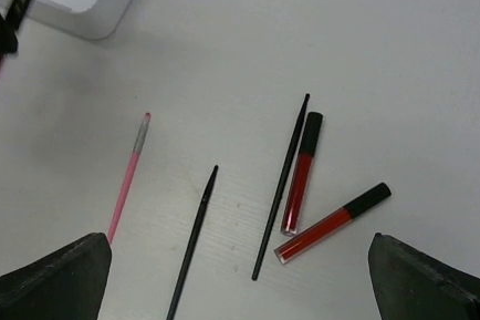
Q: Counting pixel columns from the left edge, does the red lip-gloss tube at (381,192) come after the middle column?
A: yes
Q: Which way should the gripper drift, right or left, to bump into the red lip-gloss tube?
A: right
